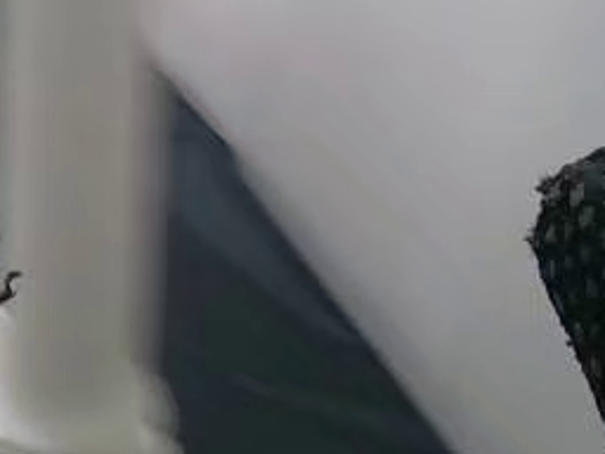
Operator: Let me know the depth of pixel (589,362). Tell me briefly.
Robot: Pixel (589,362) sits about 9.6 centimeters away.
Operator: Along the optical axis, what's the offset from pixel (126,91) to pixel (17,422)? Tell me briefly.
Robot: Roughly 3.3 centimeters farther from the camera.
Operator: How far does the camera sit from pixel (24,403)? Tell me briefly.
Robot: Pixel (24,403) sits about 21.5 centimeters away.
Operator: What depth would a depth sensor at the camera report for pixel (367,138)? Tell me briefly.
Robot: Close to 42.9 centimeters.
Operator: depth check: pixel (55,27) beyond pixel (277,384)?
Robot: No.
